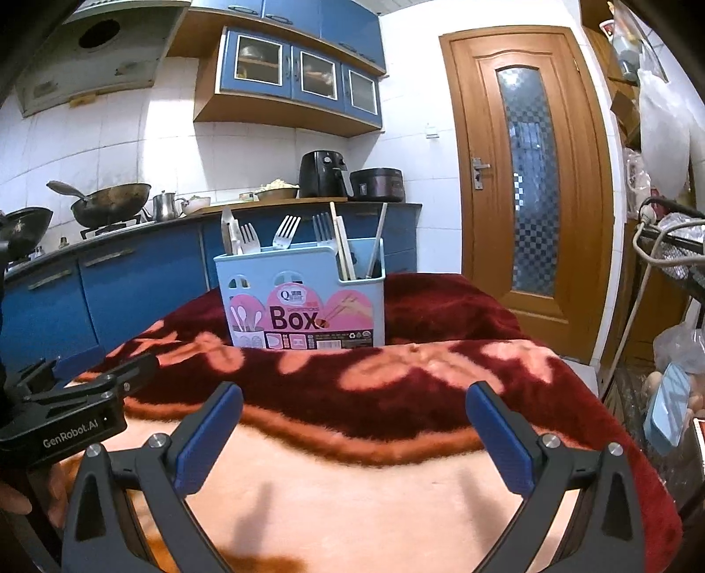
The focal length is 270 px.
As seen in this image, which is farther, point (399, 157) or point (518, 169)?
point (399, 157)

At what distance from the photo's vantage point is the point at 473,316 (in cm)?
33.0

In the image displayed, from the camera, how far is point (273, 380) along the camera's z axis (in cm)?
22.7

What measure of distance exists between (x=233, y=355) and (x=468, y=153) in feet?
4.896

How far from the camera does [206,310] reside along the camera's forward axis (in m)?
0.429

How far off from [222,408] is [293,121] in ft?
5.148

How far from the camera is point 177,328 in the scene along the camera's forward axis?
1.231ft

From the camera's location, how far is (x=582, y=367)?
41.01 inches

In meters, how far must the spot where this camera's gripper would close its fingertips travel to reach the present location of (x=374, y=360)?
0.126

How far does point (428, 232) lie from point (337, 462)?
1561mm

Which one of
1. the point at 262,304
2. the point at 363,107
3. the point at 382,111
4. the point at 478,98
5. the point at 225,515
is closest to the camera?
the point at 225,515

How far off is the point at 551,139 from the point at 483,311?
130.7 cm

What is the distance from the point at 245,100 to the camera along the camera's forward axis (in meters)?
0.839

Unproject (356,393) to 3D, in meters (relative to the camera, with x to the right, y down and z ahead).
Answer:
(0.003, 0.069, 0.207)

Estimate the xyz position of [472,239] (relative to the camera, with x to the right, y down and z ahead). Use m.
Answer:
(0.660, -0.368, 1.364)

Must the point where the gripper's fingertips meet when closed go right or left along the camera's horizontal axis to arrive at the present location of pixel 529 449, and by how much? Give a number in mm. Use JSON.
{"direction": "right", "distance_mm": 50}

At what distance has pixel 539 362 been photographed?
0.212m

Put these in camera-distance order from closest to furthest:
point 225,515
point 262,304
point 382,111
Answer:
point 225,515
point 262,304
point 382,111

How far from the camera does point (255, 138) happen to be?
46.17 inches

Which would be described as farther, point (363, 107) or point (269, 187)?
point (363, 107)

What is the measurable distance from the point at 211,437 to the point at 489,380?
8.15 inches

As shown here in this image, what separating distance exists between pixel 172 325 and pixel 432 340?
0.405 m

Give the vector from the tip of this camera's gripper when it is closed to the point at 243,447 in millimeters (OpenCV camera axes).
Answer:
(-74, 57, 22)

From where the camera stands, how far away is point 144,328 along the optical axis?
0.574m

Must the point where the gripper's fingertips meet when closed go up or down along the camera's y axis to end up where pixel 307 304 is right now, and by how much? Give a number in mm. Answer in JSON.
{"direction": "up", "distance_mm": 38}

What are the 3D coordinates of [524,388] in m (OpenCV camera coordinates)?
(0.141, 0.068, 0.184)
